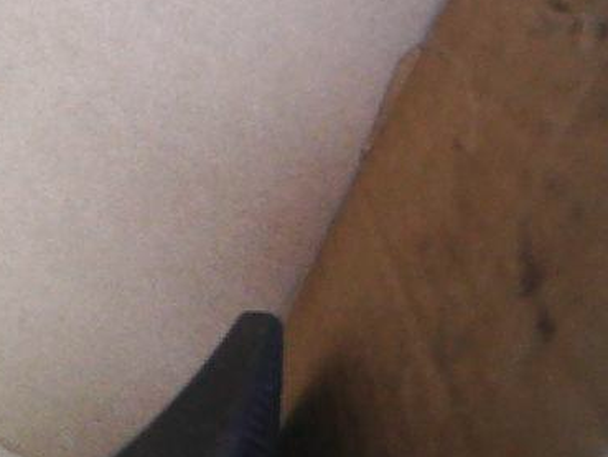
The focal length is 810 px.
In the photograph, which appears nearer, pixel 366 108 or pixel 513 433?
pixel 513 433

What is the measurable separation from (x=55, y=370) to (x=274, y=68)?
8.2cm

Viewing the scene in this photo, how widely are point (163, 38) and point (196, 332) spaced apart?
0.201 feet

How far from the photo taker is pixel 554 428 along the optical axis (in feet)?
0.209

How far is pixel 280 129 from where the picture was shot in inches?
6.20

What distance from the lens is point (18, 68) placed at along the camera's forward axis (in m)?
0.161

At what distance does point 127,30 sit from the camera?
6.10 inches

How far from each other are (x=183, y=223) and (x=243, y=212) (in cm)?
1.3

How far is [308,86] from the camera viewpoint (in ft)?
0.506

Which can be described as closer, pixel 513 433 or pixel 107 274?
pixel 513 433

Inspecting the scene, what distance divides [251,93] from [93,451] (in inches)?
3.48

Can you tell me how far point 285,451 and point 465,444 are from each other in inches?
2.34

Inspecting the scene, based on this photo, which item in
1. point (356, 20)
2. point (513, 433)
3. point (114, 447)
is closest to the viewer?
point (513, 433)

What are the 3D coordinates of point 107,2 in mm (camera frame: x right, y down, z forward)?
(-37, -43, 154)

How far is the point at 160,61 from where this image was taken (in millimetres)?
156

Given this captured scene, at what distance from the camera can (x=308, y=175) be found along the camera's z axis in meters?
0.160

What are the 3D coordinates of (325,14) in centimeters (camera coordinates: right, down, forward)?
(0.4, -4.0, 15.0)

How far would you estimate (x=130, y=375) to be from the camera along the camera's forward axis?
0.180 meters

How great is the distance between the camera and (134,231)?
6.64 inches

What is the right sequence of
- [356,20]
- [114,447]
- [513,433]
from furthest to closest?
[114,447]
[356,20]
[513,433]

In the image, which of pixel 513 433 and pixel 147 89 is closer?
pixel 513 433

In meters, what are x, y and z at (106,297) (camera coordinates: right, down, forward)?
(-0.041, 0.014, 0.174)

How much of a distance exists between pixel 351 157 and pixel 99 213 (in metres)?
0.053
